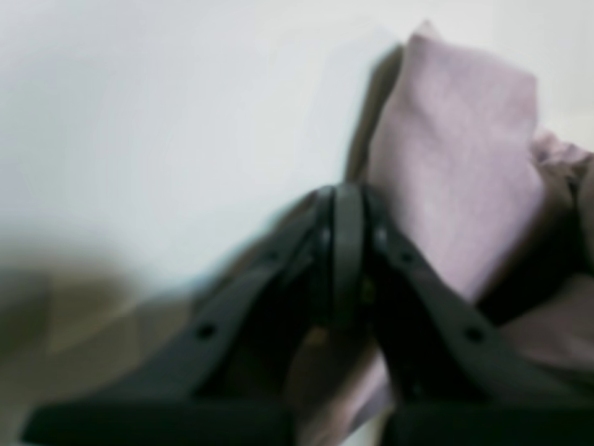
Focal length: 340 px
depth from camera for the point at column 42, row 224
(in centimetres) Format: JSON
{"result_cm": 8.3}

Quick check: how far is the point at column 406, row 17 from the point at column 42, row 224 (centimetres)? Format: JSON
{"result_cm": 12.7}

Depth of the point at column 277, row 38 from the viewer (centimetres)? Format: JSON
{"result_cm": 9.7}

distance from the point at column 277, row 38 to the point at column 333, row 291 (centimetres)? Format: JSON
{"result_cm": 7.3}

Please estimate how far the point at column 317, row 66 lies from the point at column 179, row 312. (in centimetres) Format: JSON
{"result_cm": 8.7}

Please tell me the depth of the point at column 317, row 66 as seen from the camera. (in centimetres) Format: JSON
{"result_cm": 10.6}

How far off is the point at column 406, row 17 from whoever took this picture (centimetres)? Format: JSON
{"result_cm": 11.8}

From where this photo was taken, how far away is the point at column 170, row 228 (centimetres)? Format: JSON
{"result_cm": 9.8}

